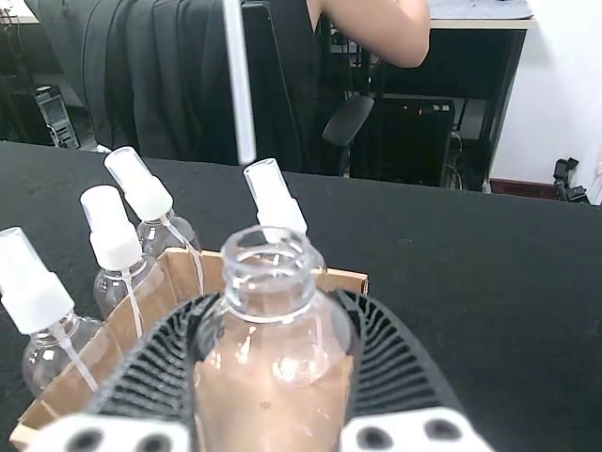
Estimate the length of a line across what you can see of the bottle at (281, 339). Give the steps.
True size ≈ 3.9 cm
Opposite edges: (194, 339), (356, 339)
Size in the image = 356 - 194 = 162 px
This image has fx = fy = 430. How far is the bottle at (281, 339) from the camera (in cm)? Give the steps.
Distance = focal length · true size / size in the image = 430 · 3.9 / 162 = 10.4 cm
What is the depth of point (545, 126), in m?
1.54
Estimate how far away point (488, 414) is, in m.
0.24
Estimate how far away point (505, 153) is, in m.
1.64
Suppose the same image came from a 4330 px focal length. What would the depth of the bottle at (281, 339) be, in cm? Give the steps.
Distance = focal length · true size / size in the image = 4330 · 3.9 / 162 = 104.2 cm
